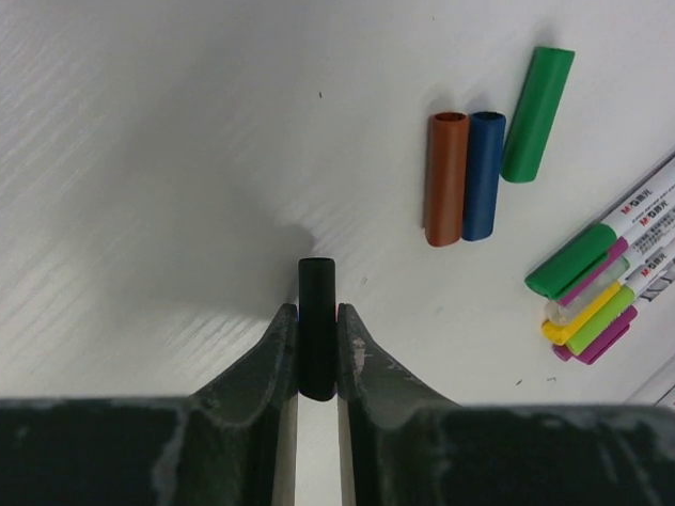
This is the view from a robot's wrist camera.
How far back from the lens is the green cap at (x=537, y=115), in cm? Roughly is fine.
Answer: Maybe 15 cm.
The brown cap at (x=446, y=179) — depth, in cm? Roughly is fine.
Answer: The brown cap at (x=446, y=179) sits about 14 cm away.
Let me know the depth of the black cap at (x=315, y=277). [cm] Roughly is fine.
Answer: Depth: 13 cm.
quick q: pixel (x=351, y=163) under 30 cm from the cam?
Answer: yes
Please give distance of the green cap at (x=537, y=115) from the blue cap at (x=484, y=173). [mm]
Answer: 25 mm
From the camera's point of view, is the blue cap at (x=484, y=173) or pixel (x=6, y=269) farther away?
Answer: That's the blue cap at (x=484, y=173).
